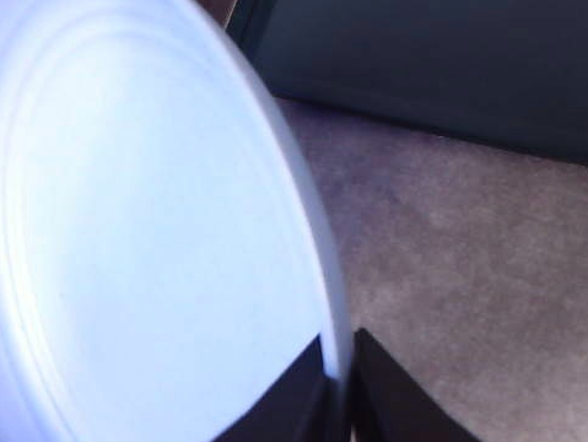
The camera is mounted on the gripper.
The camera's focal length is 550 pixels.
I'd like the distance from the camera to the point at (143,330). In mm, please. Leave out the unit.

193

Depth estimate for the point at (273,422), please. In mm, please. Leave out the unit.

82

what depth is the point at (438,195) at
In mm, please. Leave out the unit.

260

Checking: how far is the point at (378,352) from my camera right now? In mm, please. Leave out the unit.

106

Does the point at (107,68) appear closer to the camera than the point at (224,89) in this picture? Answer yes or no.

no

Give the depth of the point at (538,411) relative to the camera. In mm, please. Leave out the unit.

219

